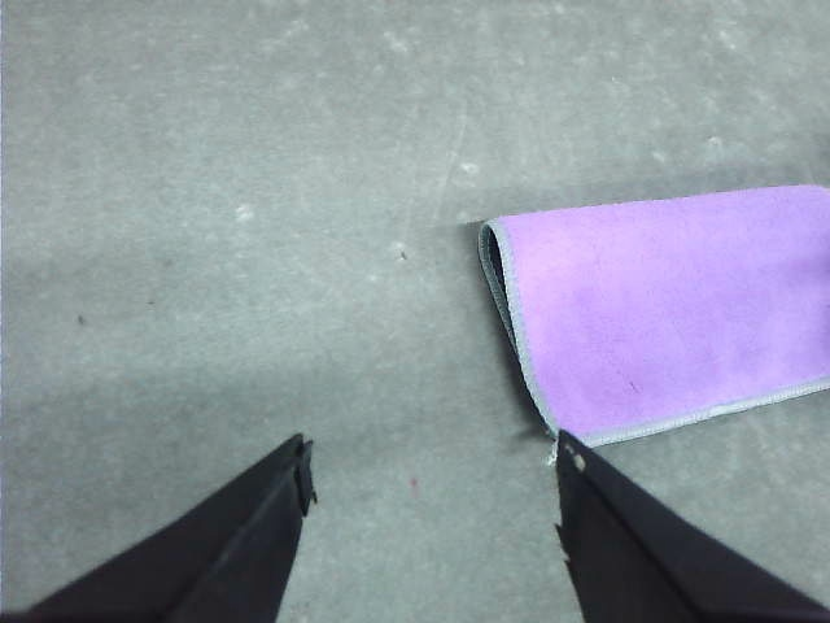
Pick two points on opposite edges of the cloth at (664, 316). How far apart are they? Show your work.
Actual size ≈ 12.7 cm
Opposite edges: (652, 201), (676, 424)
Size in the image = √((676 − 652)² + (424 − 201)²) = 224 px
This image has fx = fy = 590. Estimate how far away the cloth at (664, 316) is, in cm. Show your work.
Depth = focal length × actual size / size in the image = 590 × 12.7 / 224 = 33.5 cm
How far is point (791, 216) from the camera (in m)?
0.37
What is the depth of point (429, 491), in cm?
26.6
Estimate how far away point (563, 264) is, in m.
0.31
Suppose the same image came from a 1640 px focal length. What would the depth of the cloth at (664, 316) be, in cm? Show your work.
Depth = focal length × actual size / size in the image = 1640 × 12.7 / 224 = 93.0 cm
